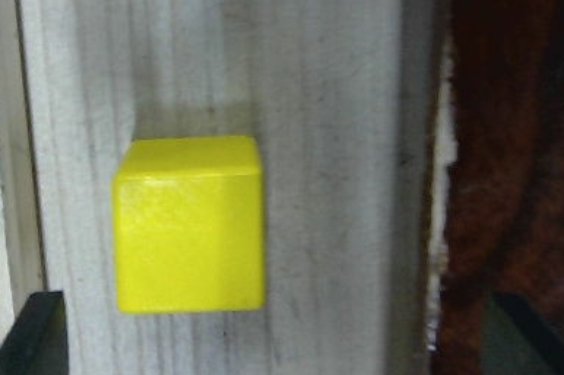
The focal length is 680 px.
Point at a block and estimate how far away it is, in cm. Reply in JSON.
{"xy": [189, 209], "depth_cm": 21.3}
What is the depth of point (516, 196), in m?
0.180
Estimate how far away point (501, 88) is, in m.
0.174
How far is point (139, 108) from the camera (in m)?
0.258
